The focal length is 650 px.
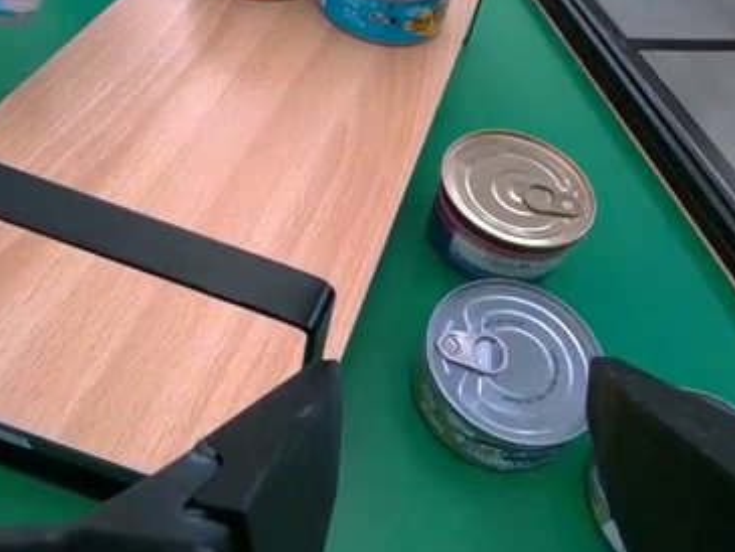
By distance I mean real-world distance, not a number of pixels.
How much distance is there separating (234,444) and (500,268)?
11.17 inches

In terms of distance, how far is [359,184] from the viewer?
327 mm

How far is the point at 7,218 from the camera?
4.82 inches

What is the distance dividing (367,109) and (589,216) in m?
0.133

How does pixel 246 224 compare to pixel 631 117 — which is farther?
pixel 631 117

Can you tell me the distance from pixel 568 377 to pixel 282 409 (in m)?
0.237

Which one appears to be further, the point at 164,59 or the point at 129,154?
the point at 164,59

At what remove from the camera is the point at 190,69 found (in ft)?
1.179

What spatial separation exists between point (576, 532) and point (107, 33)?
0.349m

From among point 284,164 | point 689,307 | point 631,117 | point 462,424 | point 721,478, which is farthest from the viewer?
point 631,117

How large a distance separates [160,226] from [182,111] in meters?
0.232

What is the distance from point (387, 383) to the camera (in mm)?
314

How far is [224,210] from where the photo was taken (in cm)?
30.2

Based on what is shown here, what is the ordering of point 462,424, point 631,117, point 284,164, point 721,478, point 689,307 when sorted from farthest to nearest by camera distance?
point 631,117 → point 689,307 → point 284,164 → point 462,424 → point 721,478

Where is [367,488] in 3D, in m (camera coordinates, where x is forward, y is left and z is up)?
(0.281, 0.000, -0.091)

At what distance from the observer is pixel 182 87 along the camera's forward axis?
0.349m

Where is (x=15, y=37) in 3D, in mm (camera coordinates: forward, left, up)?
(421, 221, 150)

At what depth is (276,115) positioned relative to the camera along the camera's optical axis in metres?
0.348

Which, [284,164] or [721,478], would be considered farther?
[284,164]

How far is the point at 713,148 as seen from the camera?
2031 millimetres

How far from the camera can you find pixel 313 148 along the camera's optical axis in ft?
1.109

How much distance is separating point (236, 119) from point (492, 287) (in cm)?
15.5

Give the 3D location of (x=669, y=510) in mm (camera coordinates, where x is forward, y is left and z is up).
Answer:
(79, -37, -29)
